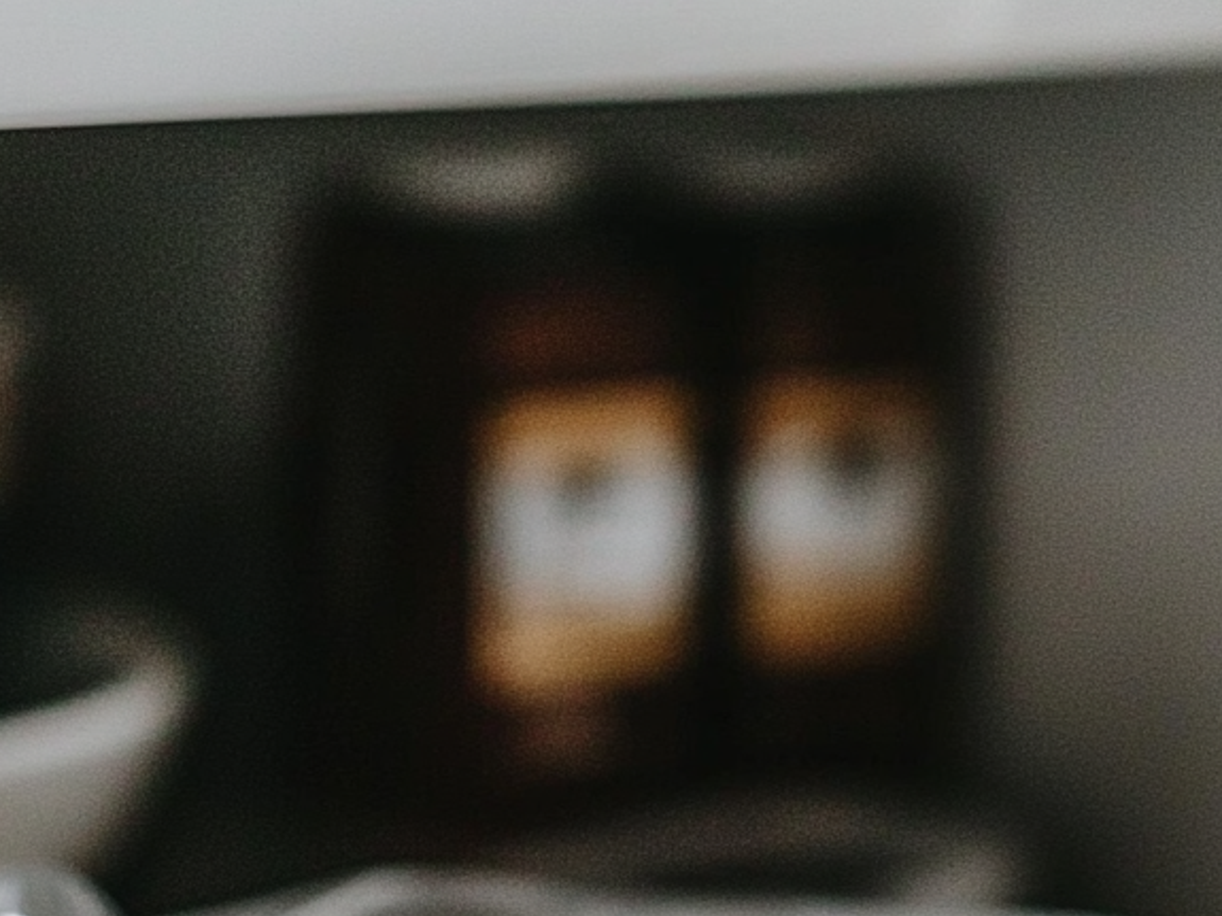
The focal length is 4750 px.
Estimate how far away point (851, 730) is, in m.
0.935
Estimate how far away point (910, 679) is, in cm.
93.6
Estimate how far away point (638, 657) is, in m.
0.913
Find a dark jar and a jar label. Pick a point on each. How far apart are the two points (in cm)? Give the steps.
Dark jar: pixel (500, 500), depth ≈ 88.2 cm
Jar label: pixel (585, 540), depth ≈ 89.3 cm
Offset across the image ≈ 1.7 cm
Depth offset = 89.3 - 88.2 = 1.1 cm
Straight-line distance = √(offset across the image² + depth offset²) = √(1.7² + 1.1²) = 2.0 cm
